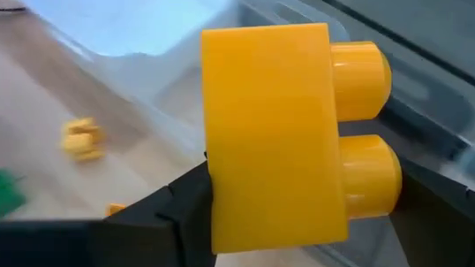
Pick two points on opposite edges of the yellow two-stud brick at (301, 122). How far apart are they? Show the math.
Real size ~ 6.6 cm
Edge pixels: (295, 24), (309, 244)
Apparent size = sqrt((309 - 295)**2 + (244 - 24)**2) = 220 px
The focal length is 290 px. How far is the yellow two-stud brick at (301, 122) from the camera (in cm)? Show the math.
Depth = focal length * real size / apparent size = 290 * 6.6 / 220 = 8.7 cm
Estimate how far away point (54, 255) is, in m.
0.036
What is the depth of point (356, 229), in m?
0.266
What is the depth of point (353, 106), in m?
0.095
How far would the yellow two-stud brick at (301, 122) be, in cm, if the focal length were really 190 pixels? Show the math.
Depth = focal length * real size / apparent size = 190 * 6.6 / 220 = 5.7 cm
